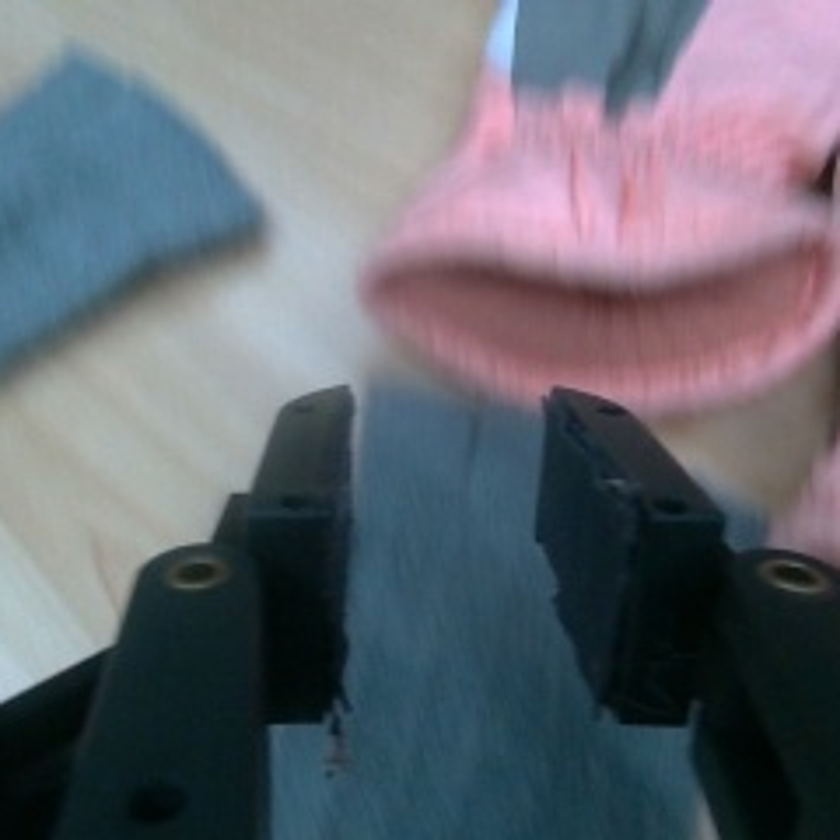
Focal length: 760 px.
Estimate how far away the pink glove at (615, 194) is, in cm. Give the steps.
Real size: about 8.1 cm
Opposite edges: (434, 178), (828, 213)
Size in the image = sqrt((828 - 434)^2 + (213 - 178)^2) = 396 px
Depth = focal length * real size / size in the image = 760 * 8.1 / 396 = 15.5 cm
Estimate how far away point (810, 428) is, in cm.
18.2
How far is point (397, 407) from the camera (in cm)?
17.1
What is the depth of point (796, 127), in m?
0.17
